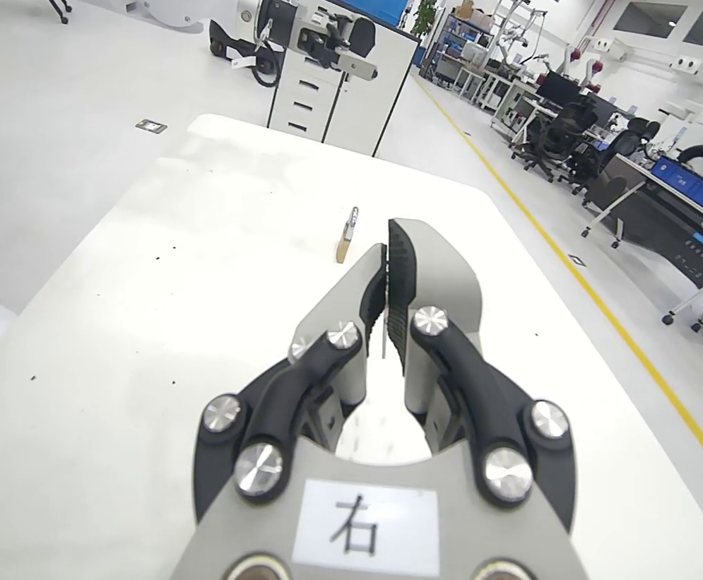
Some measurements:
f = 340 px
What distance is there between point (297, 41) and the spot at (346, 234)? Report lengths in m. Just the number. 0.25
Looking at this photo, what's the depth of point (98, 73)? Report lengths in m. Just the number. 2.17
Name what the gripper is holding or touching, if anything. Nothing.
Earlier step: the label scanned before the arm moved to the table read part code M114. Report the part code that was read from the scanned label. The part code read from the label was M114.
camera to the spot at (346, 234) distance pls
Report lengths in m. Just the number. 0.40
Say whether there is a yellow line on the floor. Yes, there is.
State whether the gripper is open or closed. Closed, or nearly so.
